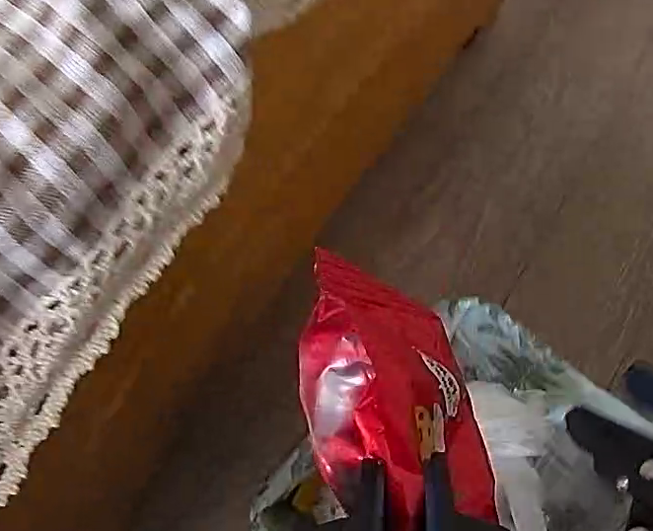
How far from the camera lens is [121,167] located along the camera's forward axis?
174 millimetres

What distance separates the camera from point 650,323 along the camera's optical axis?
595mm

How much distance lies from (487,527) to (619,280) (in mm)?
604

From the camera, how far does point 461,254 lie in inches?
24.42

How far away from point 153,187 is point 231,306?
0.240 metres

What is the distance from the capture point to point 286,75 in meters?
0.279

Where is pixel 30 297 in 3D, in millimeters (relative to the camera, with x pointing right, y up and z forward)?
(-92, -8, 173)

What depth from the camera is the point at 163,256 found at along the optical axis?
205 millimetres

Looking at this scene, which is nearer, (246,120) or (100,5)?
(100,5)

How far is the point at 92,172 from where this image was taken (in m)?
0.168

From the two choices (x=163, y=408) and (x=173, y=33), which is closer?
(x=173, y=33)

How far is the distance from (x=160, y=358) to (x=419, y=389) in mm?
244

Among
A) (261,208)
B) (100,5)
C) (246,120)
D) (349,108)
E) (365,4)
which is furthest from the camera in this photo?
(349,108)

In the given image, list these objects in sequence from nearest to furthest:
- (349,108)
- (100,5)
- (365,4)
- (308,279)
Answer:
(100,5) → (365,4) → (349,108) → (308,279)

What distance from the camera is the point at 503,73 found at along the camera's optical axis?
0.708 metres

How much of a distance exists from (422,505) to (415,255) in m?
0.529

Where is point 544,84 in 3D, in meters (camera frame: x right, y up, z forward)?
(0.266, 0.232, 0.705)

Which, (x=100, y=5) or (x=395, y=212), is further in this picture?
(x=395, y=212)

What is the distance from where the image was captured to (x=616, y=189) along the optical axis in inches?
25.71

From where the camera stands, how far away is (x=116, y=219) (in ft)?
0.591

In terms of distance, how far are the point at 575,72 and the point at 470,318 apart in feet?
1.616

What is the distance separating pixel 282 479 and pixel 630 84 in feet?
2.220

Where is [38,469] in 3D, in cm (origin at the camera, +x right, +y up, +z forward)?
(-13.8, -9.1, 25.2)
